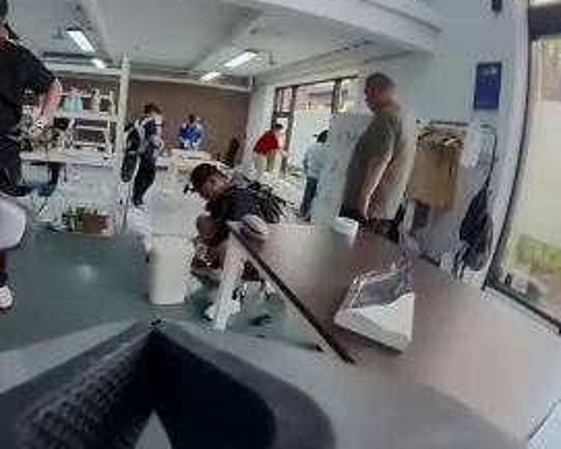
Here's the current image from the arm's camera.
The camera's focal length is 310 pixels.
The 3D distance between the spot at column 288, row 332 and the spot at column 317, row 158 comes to 3.6 m.
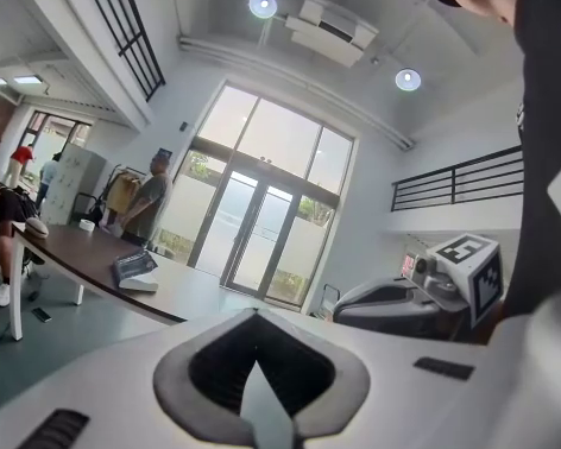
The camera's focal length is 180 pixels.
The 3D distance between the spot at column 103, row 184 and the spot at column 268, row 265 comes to 3.9 m.
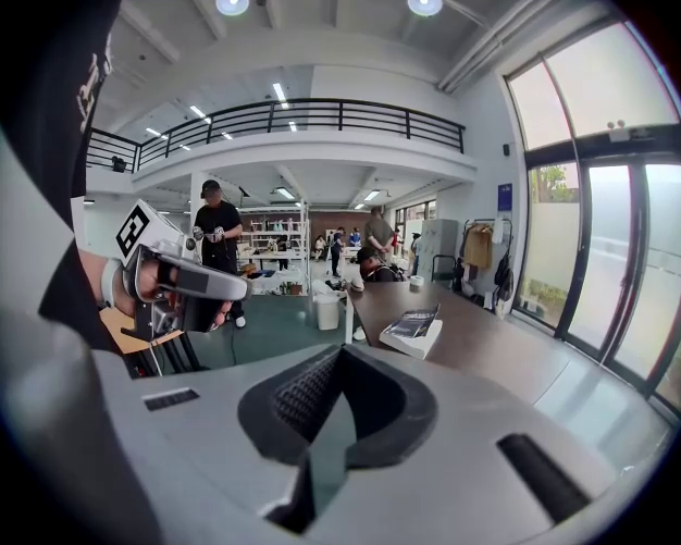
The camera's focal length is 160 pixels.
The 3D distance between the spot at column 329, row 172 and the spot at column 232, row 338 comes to 4.0 m.
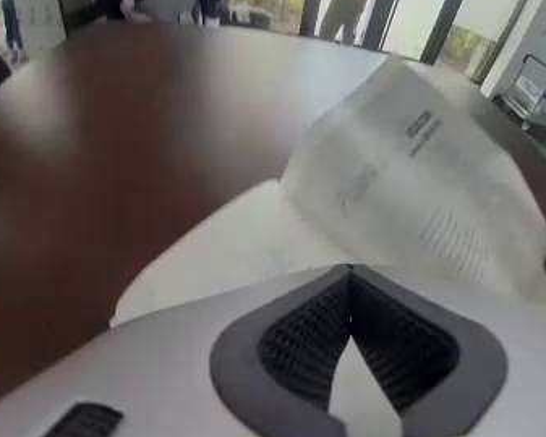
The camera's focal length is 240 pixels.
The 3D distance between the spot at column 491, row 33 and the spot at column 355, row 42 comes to 1.9 m.
